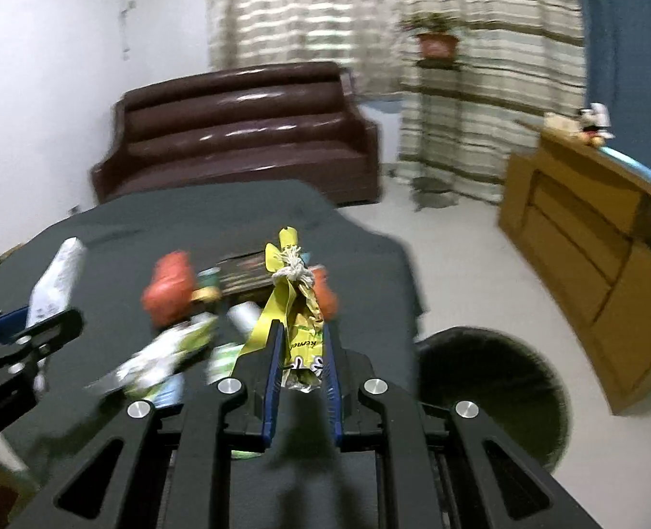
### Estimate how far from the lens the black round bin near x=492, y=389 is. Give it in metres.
It's 0.337 m away.

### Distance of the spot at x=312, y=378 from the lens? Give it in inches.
Close to 4.2 in.

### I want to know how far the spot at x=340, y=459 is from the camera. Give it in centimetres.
Estimated at 14.3 cm.

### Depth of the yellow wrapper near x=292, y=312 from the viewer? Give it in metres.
Somewhere near 0.117 m.

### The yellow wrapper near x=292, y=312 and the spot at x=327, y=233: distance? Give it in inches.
It's about 10.6 in.

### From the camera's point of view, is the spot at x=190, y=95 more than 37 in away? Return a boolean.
true

